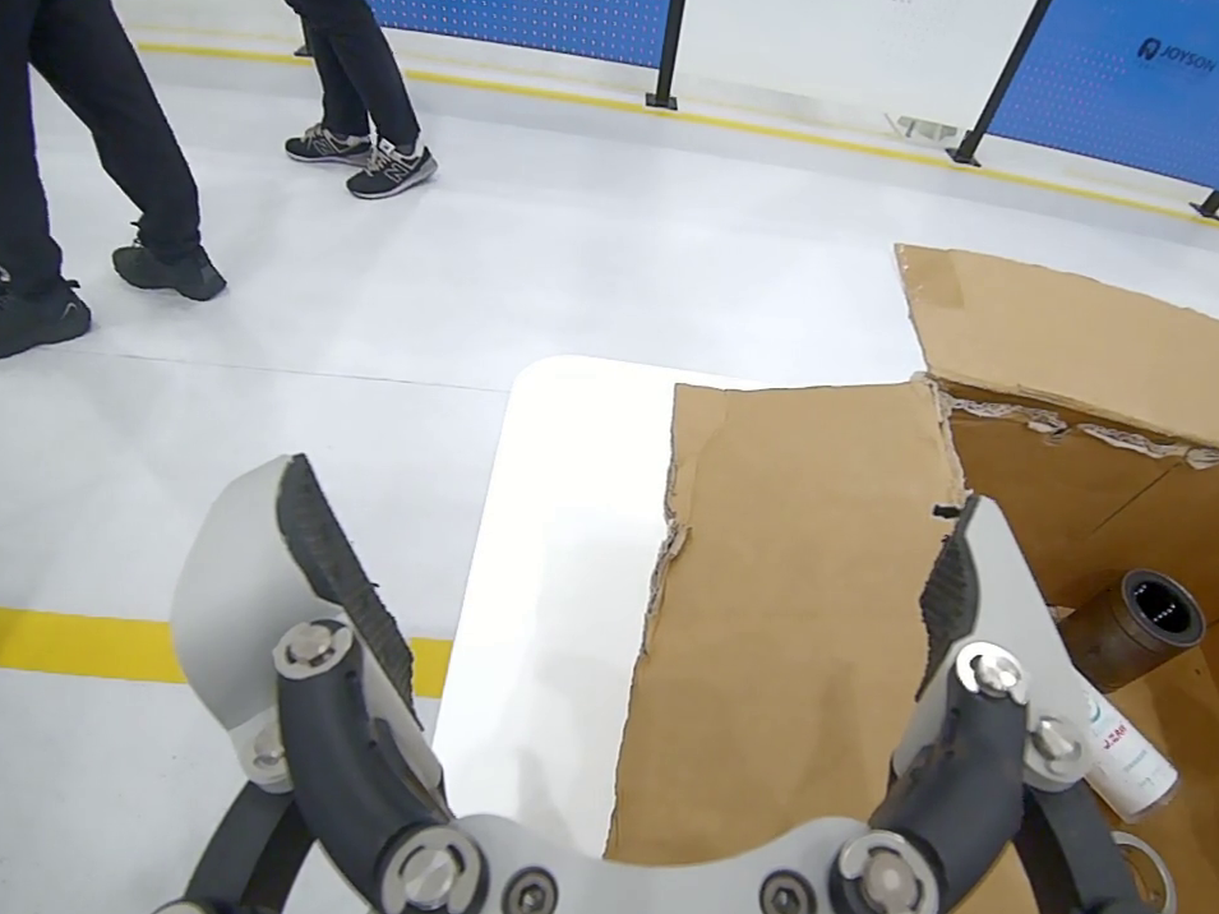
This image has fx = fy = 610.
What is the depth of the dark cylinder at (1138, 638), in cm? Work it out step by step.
True size ~ 5.1 cm
Opposite edges: (1110, 588), (1155, 668)
Size in the image = sqrt((1155 - 1110)**2 + (668 - 588)**2) = 92 px
Depth = focal length * true size / size in the image = 610 * 5.1 / 92 = 33.8 cm
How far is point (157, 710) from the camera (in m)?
0.864
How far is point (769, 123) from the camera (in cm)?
261.3
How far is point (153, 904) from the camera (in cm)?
72.8
